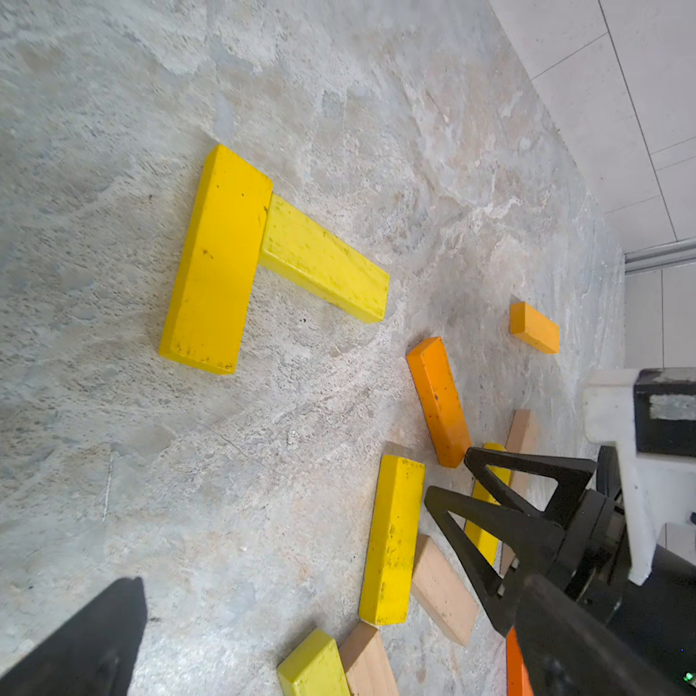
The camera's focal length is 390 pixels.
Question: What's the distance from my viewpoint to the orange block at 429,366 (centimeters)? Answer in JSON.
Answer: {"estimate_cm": 26.0}

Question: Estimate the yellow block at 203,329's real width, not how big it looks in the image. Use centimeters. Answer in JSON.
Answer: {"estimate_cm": 3.0}

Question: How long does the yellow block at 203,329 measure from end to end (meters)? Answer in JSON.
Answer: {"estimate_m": 0.088}

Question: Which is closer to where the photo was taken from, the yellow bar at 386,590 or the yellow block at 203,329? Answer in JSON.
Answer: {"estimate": "yellow block"}

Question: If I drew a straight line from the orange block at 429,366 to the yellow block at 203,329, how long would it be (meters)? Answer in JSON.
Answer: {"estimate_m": 0.157}

